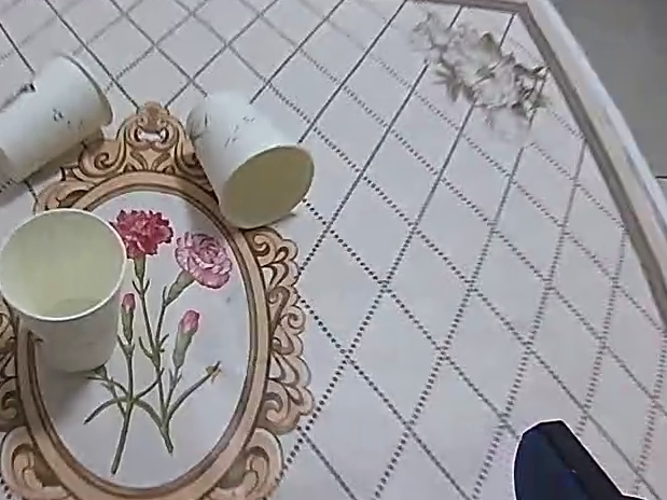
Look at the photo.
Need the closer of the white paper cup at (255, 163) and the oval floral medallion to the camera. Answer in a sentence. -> Of the white paper cup at (255, 163) and the oval floral medallion, the shallower in depth is the oval floral medallion.
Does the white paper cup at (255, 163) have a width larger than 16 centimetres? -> no
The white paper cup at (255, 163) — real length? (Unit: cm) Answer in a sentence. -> The longest side of the white paper cup at (255, 163) is approximately 10.1 centimetres.
